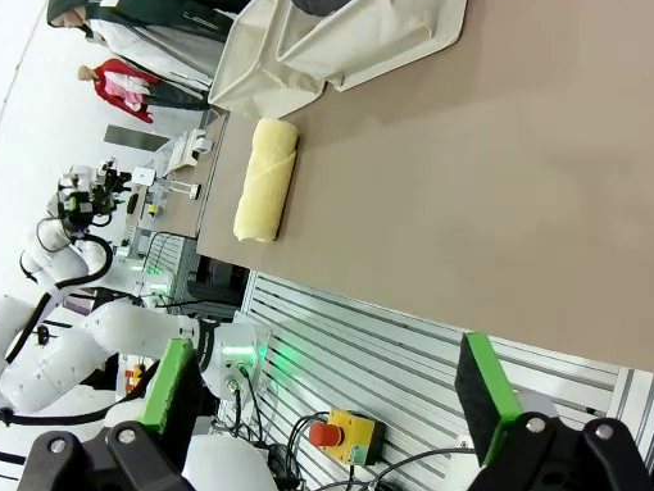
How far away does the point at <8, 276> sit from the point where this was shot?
about 3.827 metres
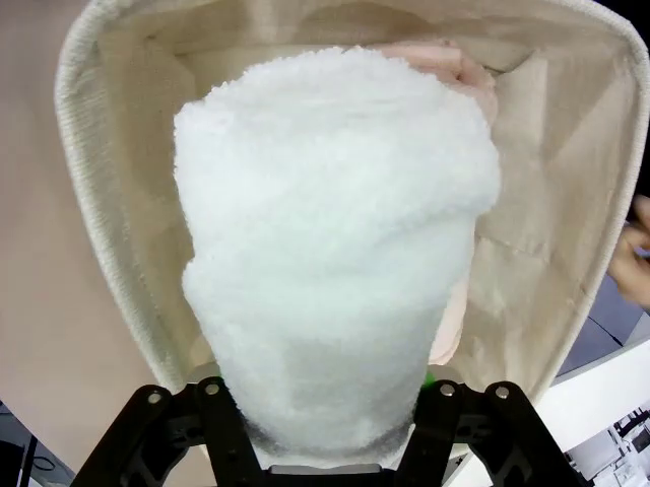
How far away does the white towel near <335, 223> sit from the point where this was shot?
about 0.066 metres
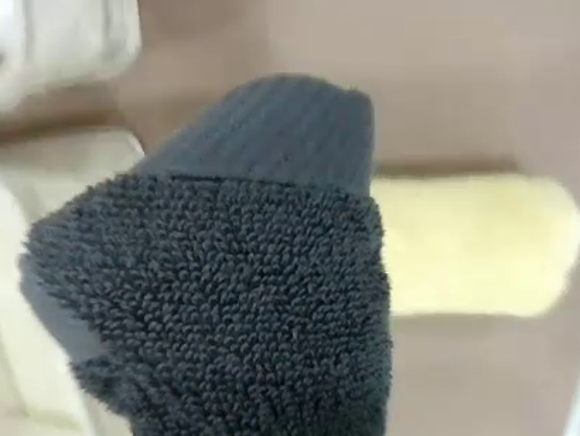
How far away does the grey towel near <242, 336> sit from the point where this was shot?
about 0.087 metres
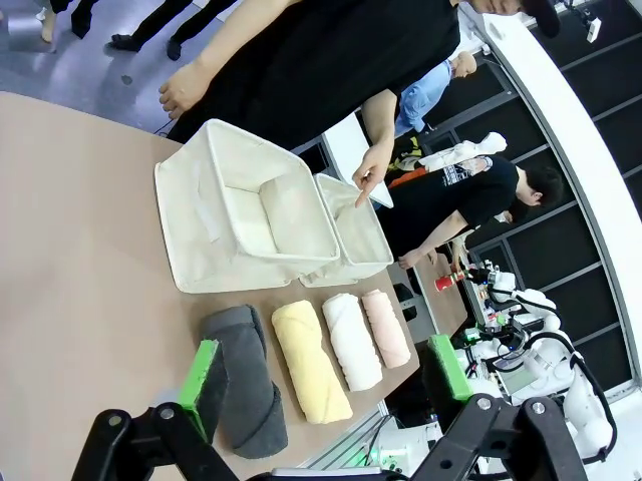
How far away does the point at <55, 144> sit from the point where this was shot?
about 0.380 metres
